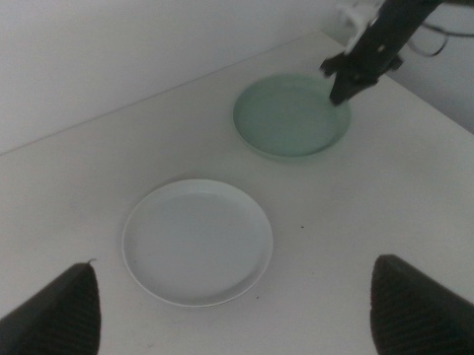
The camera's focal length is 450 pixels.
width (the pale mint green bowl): 0.19 m
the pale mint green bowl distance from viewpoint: 0.71 m
